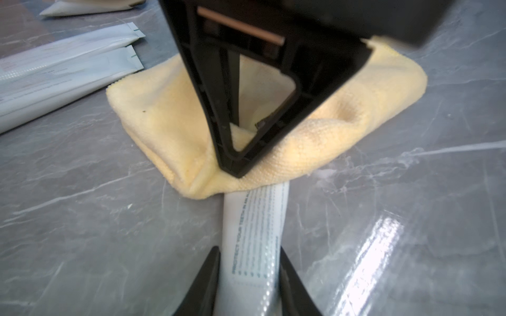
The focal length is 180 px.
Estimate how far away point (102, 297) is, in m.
0.10
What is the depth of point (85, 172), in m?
0.13
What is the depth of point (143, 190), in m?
0.12
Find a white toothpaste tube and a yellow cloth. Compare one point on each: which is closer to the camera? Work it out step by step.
White toothpaste tube: at (255, 208), depth: about 9.4 cm
Yellow cloth: at (153, 100), depth: about 12.7 cm
Comparison: 9.4 < 12.7
Closer to the camera: white toothpaste tube
